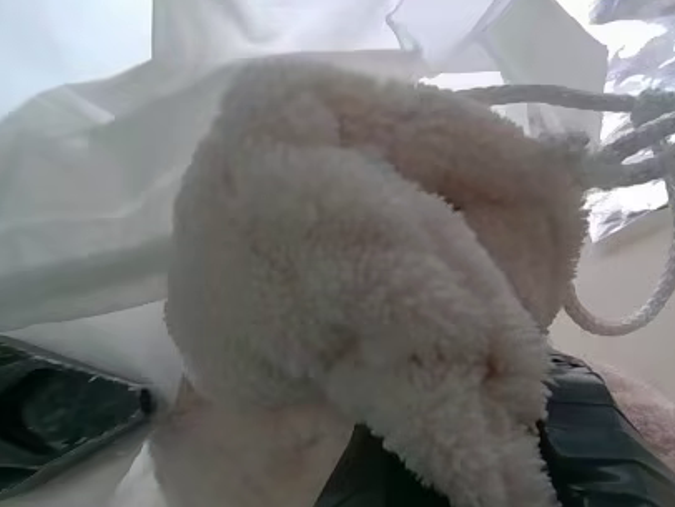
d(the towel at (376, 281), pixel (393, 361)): 8 mm
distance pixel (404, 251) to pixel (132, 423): 74 mm
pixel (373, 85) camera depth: 72 mm
